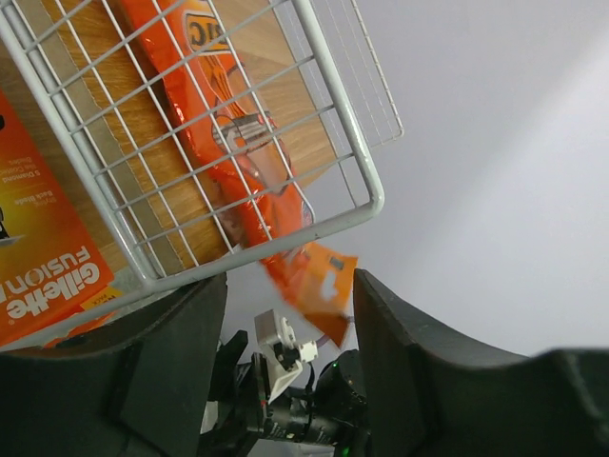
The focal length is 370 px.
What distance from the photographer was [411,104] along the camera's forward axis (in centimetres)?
55.3

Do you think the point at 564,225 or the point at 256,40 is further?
the point at 564,225

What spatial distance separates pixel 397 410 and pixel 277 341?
0.931 ft

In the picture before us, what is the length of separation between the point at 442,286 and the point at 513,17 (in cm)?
42.0

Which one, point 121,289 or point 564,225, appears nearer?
point 121,289

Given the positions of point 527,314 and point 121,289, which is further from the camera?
point 527,314

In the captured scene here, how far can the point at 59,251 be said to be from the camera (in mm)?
232

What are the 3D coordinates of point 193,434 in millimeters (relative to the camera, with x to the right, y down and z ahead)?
(-32, 60, 108)

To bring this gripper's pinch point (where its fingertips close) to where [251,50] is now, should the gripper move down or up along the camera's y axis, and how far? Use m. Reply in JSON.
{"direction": "up", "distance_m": 0.143}

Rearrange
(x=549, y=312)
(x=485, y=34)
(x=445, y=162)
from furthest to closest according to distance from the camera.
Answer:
1. (x=549, y=312)
2. (x=445, y=162)
3. (x=485, y=34)

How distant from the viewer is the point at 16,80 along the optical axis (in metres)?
0.266

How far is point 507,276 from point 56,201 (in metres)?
0.653

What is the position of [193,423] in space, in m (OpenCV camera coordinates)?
(-0.032, 0.056, 0.108)

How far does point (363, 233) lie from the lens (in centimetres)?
65.0

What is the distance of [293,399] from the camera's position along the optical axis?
394mm

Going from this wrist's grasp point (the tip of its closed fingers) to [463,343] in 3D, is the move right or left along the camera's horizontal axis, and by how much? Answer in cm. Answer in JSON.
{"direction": "right", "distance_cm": 3.9}

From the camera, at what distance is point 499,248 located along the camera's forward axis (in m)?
0.617

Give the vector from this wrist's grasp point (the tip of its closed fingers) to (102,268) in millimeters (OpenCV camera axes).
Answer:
(-132, 8, 105)

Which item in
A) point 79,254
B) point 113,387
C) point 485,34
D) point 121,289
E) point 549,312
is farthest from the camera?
point 549,312

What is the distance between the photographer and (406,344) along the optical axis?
0.248 ft

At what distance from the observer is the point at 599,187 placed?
1.810 ft

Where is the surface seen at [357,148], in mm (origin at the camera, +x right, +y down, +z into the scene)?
(13, -20, 90)

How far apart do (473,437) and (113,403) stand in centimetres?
5.8

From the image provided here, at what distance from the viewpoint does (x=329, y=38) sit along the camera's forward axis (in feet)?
1.770

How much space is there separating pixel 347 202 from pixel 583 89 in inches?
14.36

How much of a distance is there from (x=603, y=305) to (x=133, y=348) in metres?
0.781

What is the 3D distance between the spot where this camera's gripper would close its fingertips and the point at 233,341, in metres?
0.302
